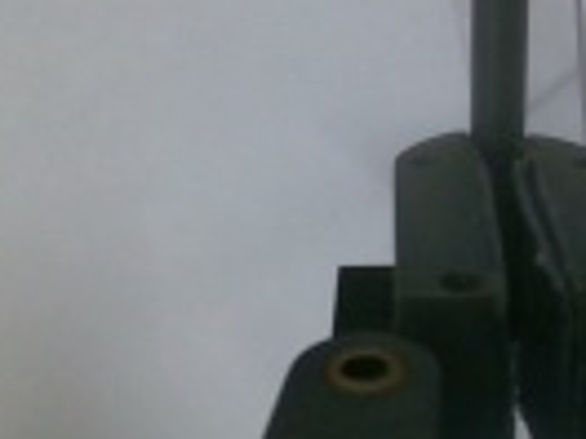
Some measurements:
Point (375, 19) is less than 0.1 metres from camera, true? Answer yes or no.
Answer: no
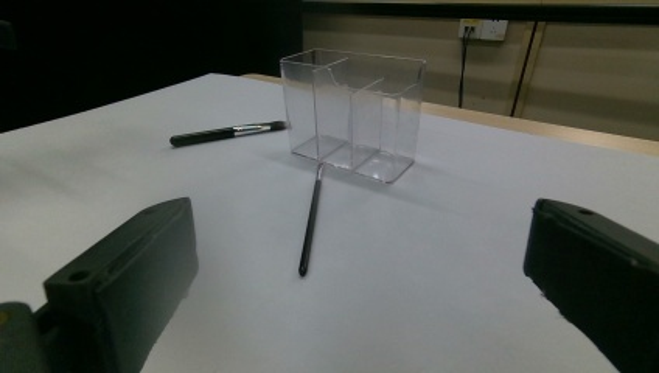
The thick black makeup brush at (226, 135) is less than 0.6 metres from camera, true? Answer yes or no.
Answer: yes
